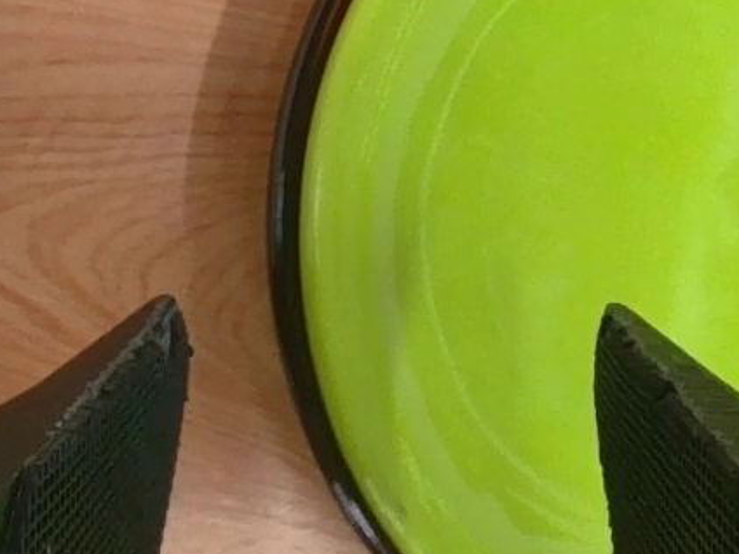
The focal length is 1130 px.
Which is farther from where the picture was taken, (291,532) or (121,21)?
(291,532)

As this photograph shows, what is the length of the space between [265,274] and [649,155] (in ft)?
0.24

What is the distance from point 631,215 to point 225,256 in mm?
73

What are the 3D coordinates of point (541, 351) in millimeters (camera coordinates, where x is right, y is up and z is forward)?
(29, -12, 195)

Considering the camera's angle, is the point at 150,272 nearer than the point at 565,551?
Yes

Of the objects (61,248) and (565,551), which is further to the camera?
(565,551)

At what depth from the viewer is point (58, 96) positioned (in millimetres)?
166

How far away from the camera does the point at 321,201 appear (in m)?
0.16

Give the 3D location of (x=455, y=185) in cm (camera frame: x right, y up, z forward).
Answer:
(1.4, 1.5, 18.4)

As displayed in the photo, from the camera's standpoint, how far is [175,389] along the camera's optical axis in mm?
141

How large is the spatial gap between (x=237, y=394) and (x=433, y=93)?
57 millimetres

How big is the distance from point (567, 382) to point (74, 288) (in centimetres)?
8.5

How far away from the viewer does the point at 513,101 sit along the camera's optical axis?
0.19 m

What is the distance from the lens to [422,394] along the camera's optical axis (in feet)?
0.60

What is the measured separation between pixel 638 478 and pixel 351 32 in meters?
0.08

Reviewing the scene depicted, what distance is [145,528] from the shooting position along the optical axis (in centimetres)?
12.5

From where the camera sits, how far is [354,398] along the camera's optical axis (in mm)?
172

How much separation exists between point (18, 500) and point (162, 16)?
102mm

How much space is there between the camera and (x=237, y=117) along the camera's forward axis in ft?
0.58

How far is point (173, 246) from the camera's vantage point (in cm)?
17.5

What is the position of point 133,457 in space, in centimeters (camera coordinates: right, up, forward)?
(-2.4, -1.8, 11.8)
